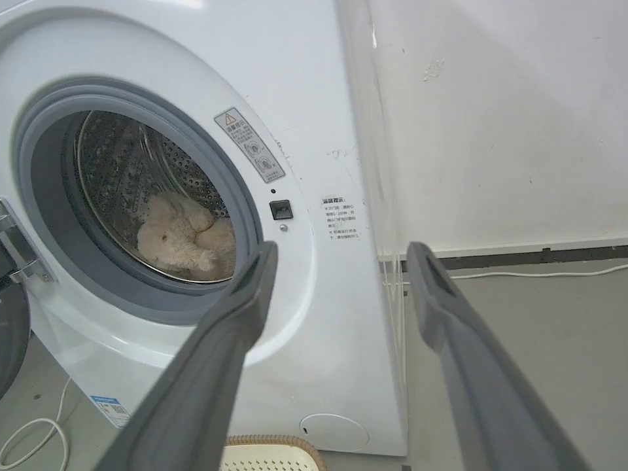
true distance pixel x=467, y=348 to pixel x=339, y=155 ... 9 inches.
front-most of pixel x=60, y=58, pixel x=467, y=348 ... Pixel x=467, y=348.
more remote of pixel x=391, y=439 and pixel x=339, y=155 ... Pixel x=391, y=439.
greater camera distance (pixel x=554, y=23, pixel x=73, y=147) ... Pixel x=554, y=23.
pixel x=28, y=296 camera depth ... 20 inches.
